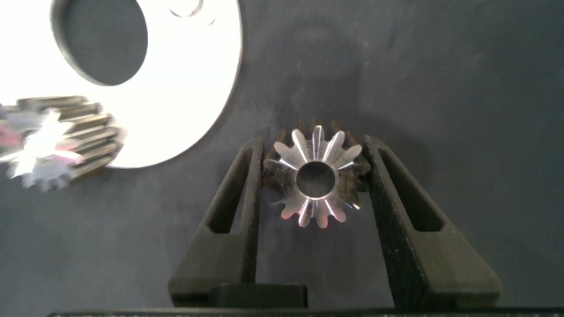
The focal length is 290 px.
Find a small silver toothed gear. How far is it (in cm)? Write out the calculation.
Position in the image: (59, 144)
Edge pixels: (57, 96), (61, 187)
Apparent size = √((61 - 57)² + (187 - 96)²) = 91 px
Actual size ≈ 4.2 cm
Depth = focal length × actual size / apparent size = 290 × 4.2 / 91 = 13.4 cm
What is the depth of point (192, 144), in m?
0.151
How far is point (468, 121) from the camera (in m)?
0.142
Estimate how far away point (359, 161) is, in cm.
10.9
